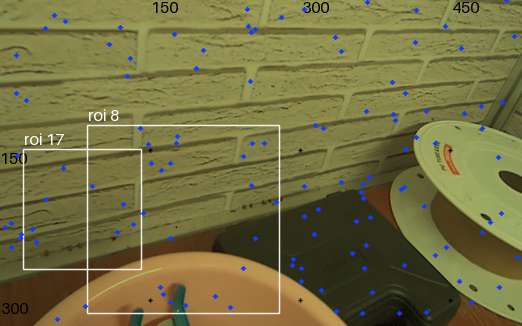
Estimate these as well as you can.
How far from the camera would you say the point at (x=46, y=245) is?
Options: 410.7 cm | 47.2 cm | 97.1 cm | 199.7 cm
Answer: 47.2 cm
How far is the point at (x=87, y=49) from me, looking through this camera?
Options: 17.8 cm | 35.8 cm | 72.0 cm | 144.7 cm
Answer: 35.8 cm
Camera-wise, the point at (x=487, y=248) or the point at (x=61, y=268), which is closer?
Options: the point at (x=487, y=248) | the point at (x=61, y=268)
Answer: the point at (x=61, y=268)
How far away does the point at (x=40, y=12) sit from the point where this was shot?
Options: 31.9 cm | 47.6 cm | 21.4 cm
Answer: 31.9 cm
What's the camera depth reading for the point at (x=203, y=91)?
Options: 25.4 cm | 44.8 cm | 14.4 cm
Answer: 44.8 cm
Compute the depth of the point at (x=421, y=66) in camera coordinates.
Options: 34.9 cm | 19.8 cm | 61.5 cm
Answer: 61.5 cm
